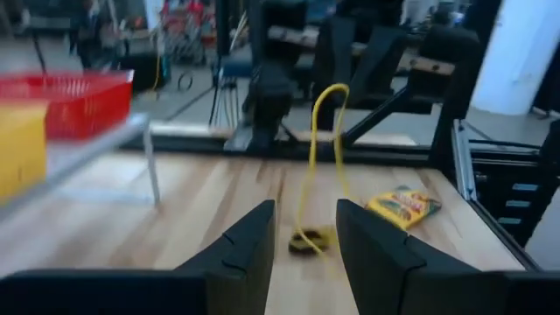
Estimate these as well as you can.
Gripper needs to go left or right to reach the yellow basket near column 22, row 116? left
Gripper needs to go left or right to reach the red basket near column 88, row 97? left
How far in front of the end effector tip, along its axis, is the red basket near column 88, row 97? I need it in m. 0.217 m
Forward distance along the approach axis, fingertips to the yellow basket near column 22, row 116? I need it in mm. 114 mm
